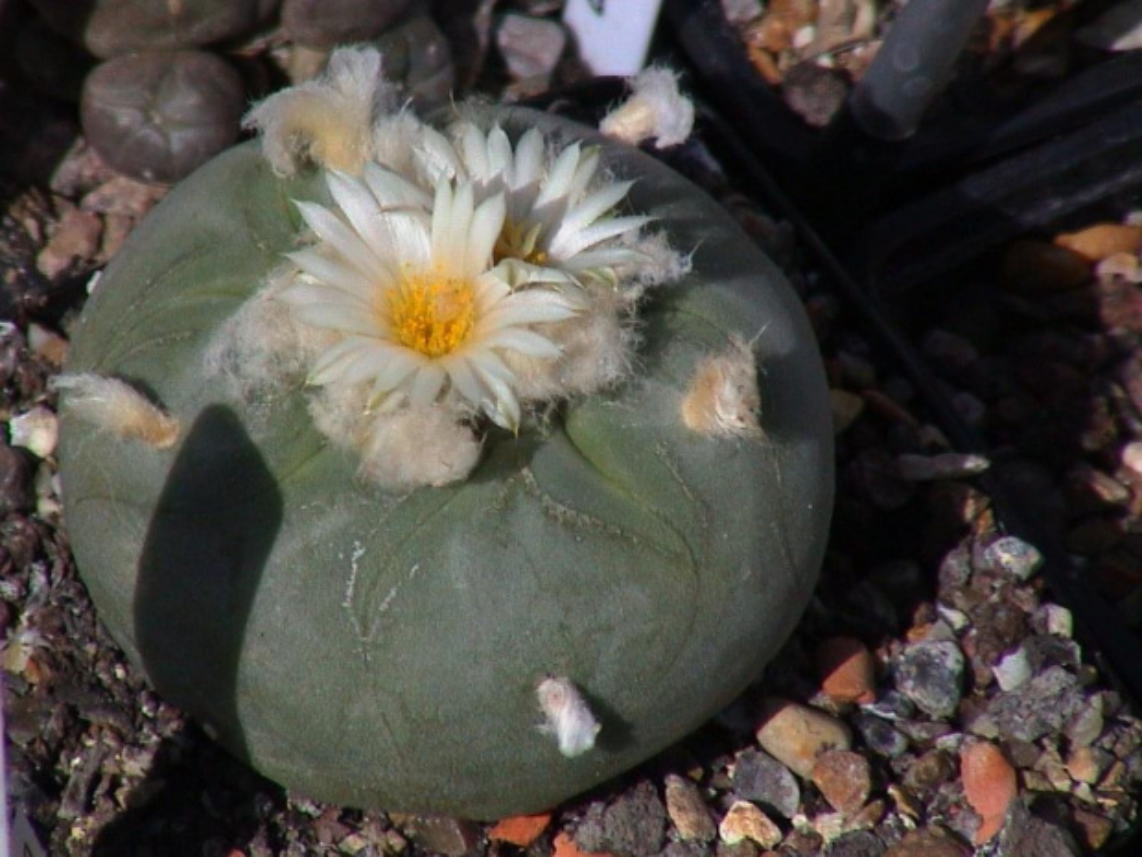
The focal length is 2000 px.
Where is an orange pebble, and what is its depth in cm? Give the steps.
Location: (988, 786)
Endpoints: (982, 741), (993, 835)
Span in the image = √((993 − 982)² + (835 − 741)²) = 95 px
Physical span ≈ 1.1 cm
Distance = focal length × physical span ÷ span in the image = 2000 × 1.1 ÷ 95 = 23.2 cm
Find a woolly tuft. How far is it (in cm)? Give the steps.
Location: (326, 115)
Endpoints: (266, 153), (384, 80)
Span in the image = √((384 − 266)² + (153 − 80)²) = 139 px
Physical span ≈ 1.3 cm
Distance = focal length × physical span ÷ span in the image = 2000 × 1.3 ÷ 139 = 18.7 cm
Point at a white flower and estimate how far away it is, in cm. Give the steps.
Location: (419, 297)
Endpoints: (301, 205), (518, 397)
Span in the image = √((518 − 301)² + (397 − 205)²) = 290 px
Physical span ≈ 2.6 cm
Distance = focal length × physical span ÷ span in the image = 2000 × 2.6 ÷ 290 = 17.9 cm
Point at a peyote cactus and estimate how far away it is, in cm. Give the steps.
Location: (446, 452)
Endpoints: (70, 363), (822, 546)
Span in the image = √((822 − 70)² + (546 − 363)²) = 774 px
Physical span ≈ 7.1 cm
Distance = focal length × physical span ÷ span in the image = 2000 × 7.1 ÷ 774 = 18.3 cm
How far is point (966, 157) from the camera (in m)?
0.279
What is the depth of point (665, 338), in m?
0.187
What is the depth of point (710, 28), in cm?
29.5
